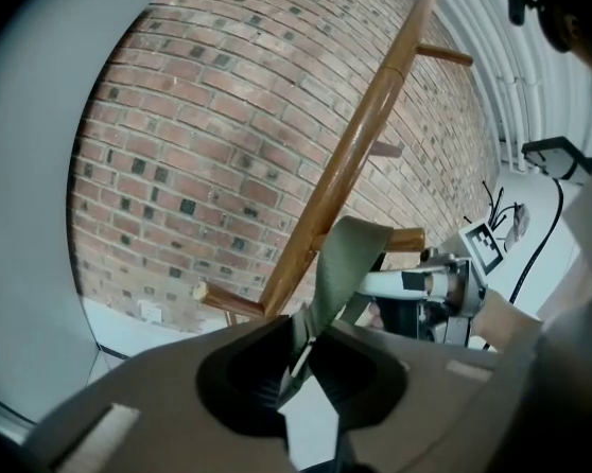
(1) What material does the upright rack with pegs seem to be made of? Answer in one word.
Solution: Wood
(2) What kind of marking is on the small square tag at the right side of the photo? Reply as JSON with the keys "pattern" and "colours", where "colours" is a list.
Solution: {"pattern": "blocky fiducial marker", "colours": ["black", "white"]}
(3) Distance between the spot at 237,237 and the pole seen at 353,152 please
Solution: approx. 42.5 cm
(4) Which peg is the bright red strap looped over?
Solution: The strap is not bright red; it is a muted green, and it hangs by a peg of the rack.
